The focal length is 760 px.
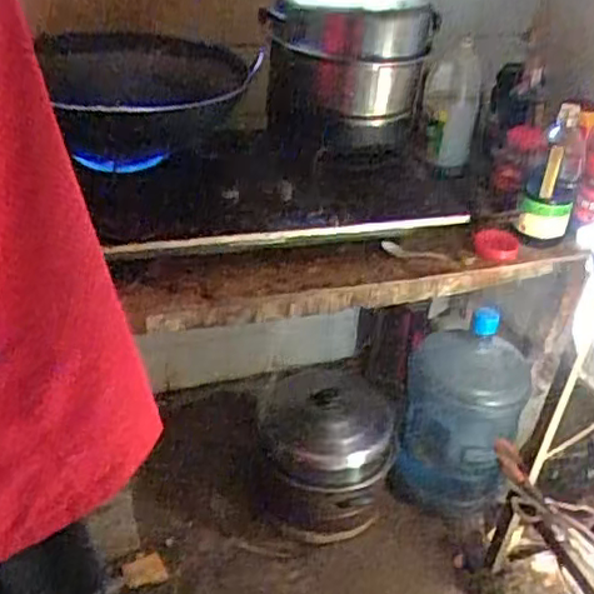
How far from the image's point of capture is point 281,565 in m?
1.673

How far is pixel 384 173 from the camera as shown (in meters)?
1.697

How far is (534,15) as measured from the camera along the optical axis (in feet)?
5.635

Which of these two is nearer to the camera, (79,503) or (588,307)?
(79,503)

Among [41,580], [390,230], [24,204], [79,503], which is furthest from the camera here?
[41,580]

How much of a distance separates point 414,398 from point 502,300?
1.587 ft

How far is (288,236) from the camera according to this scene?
4.250 ft

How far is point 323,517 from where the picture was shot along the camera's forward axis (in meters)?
1.672

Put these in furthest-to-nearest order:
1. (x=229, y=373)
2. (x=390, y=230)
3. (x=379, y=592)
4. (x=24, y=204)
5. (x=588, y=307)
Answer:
(x=229, y=373)
(x=379, y=592)
(x=390, y=230)
(x=588, y=307)
(x=24, y=204)

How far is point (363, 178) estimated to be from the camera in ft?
5.364

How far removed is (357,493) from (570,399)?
53.1 centimetres

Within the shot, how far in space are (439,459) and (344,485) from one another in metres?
0.220

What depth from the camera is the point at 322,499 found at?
164.8cm

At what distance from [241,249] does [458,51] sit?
67.0 centimetres

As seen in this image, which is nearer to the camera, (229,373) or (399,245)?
(399,245)

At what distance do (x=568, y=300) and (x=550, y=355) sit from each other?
0.183 metres

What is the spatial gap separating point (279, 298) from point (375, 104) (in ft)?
1.224

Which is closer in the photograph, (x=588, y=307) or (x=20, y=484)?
(x=20, y=484)

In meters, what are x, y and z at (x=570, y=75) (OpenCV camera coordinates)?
(0.629, -0.507, 1.769)

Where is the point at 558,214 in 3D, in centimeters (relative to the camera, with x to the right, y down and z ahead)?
(50.2, -15.8, 147.1)

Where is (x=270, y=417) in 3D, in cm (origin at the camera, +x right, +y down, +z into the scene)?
(-5.9, 27.0, 171.3)

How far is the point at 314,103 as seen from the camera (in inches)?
51.98

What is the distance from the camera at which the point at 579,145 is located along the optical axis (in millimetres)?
1467
